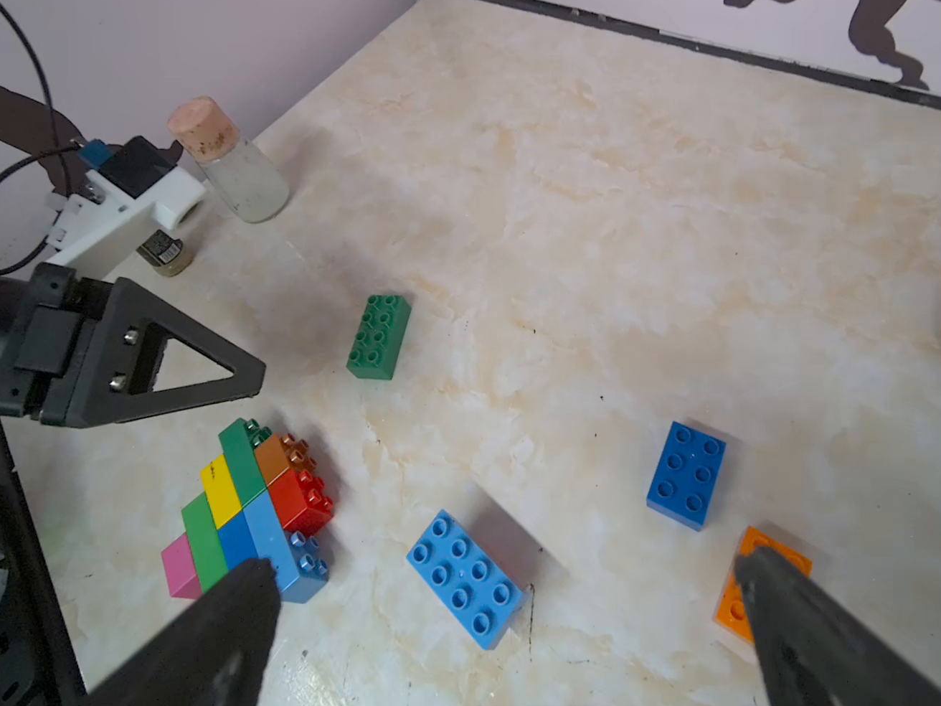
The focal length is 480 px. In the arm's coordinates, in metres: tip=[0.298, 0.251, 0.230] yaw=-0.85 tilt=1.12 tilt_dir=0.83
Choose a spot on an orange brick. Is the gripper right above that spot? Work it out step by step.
Orange brick: at (729, 617)
Going straight down, the gripper lands at: (599, 660)
Offset right in the image ≈ 0.070 m
Offset up in the image ≈ 0.017 m
Image right, in the arm's axes = (cos(yaw), sin(yaw)) = (cos(-0.85), sin(-0.85)) = (0.660, -0.751)
Image up, in the arm's axes = (-sin(yaw), cos(yaw)) = (0.751, 0.660)
Move = offset right * image right + offset up * image up = 0.070 * (0.660, -0.751) + 0.017 * (0.751, 0.660) = (0.059, -0.041) m
Goal = tip + move = (0.298, 0.251) + (0.059, -0.041) = (0.357, 0.210) m
Length of the move = sqrt(0.059^2 + (-0.041)^2) = 0.072 m
Lined up (within 0.02 m)? 0.072 >= 0.02, so no
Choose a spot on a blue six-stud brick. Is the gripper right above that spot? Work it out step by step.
Blue six-stud brick: at (691, 458)
Going straight down, the gripper lands at: (599, 660)
Offset right in the image ≈ 0.066 m
Offset up in the image ≈ 0.094 m
Image right, in the arm's axes = (cos(yaw), sin(yaw)) = (cos(-0.85), sin(-0.85)) = (0.660, -0.751)
Image up, in the arm's axes = (-sin(yaw), cos(yaw)) = (0.751, 0.660)
Move = offset right * image right + offset up * image up = 0.066 * (0.660, -0.751) + 0.094 * (0.751, 0.660) = (0.114, 0.012) m
Goal = tip + move = (0.298, 0.251) + (0.114, 0.012) = (0.412, 0.263) m
Length of the move = sqrt(0.114^2 + 0.012^2) = 0.115 m
Lined up (within 0.02 m)? 0.115 >= 0.02, so no
